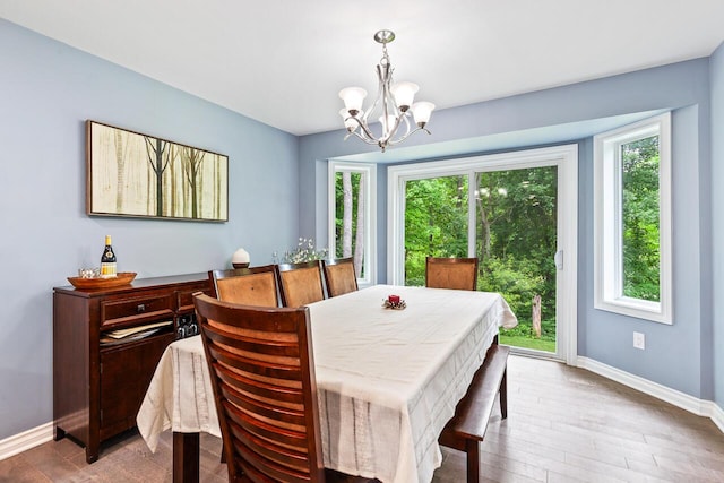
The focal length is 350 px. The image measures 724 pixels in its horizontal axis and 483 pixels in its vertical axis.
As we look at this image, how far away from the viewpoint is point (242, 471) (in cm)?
116

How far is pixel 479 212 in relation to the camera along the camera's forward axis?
3926mm

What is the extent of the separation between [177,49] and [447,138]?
233 centimetres

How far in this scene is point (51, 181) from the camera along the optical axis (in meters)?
2.15

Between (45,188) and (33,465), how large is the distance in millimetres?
1576

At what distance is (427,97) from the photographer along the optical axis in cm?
307

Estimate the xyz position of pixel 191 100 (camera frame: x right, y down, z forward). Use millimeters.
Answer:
(-1485, -1234, 3018)

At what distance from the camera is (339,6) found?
1.86m

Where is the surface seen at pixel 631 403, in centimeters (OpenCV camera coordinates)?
(203, 122, 260)

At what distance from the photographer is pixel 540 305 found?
12.0 feet

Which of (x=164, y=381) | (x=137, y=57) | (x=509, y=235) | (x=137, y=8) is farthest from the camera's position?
(x=509, y=235)

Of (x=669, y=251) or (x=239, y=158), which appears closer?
(x=669, y=251)

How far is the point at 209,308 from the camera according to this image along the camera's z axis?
39.9 inches

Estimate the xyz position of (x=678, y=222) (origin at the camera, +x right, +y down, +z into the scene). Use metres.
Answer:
(2.34, -0.14, 2.56)

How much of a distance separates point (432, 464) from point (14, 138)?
8.97 ft

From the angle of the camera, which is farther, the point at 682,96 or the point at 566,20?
the point at 682,96

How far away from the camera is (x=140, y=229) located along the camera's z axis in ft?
8.59

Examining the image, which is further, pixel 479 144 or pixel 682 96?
pixel 479 144

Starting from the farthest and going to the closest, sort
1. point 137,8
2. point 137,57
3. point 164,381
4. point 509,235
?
1. point 509,235
2. point 137,57
3. point 137,8
4. point 164,381

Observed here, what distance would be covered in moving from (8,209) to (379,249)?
3.34m

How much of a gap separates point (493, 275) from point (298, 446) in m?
3.33

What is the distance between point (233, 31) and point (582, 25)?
2080 millimetres

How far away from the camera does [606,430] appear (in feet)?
7.32
